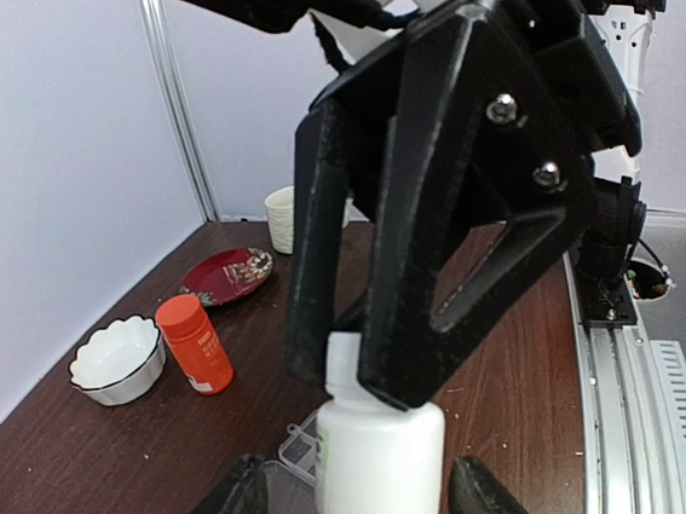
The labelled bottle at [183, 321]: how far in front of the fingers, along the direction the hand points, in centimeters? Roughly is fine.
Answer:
Depth-wise, along the approach, the labelled bottle at [183, 321] lies in front of the fingers by 25 cm.
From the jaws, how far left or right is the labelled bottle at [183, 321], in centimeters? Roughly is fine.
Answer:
Lining my fingers up with the labelled bottle at [183, 321] takes a sideways move of 17 cm left.
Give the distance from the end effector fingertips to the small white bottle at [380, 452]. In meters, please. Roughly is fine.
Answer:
The small white bottle at [380, 452] sits 0.03 m from the gripper's fingertips.
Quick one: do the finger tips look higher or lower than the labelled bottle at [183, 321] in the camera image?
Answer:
The finger tips are lower in the camera image.
